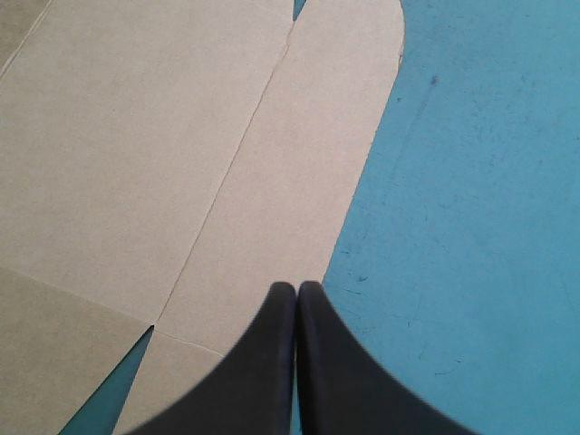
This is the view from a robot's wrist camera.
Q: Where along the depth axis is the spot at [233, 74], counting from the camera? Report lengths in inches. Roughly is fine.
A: 15 inches from the camera.
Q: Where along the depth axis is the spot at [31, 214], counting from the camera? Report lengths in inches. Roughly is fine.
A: 13 inches from the camera.
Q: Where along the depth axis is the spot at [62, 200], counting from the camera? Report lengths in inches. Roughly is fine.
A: 13 inches from the camera.
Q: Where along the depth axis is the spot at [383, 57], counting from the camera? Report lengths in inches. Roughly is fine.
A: 16 inches from the camera.
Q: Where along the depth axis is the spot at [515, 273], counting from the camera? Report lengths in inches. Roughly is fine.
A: 14 inches from the camera.
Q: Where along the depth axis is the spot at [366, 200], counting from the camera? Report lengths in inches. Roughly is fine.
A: 14 inches from the camera.
